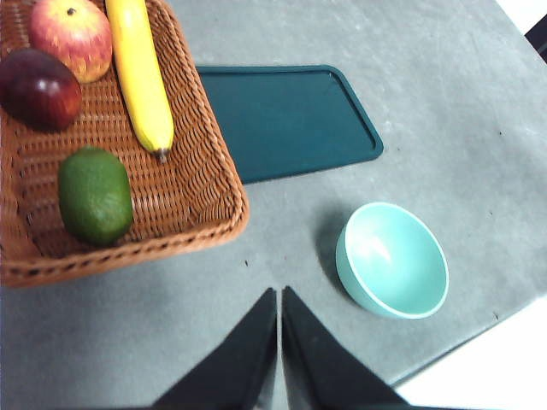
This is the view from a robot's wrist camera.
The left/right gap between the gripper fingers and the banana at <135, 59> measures 13.9 centimeters left.
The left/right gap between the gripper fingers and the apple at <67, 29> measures 18.4 centimeters left.
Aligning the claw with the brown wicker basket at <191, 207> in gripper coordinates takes 8.6 centimeters left and 6.1 centimeters down.
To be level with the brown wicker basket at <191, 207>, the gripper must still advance 24.4 centimeters.
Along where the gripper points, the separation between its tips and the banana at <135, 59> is 29.3 centimeters.
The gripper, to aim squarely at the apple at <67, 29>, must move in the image up.
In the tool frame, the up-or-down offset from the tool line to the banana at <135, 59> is 7.2 centimeters up.
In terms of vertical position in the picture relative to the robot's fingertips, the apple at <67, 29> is further up.
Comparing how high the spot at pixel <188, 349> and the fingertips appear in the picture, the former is lower.
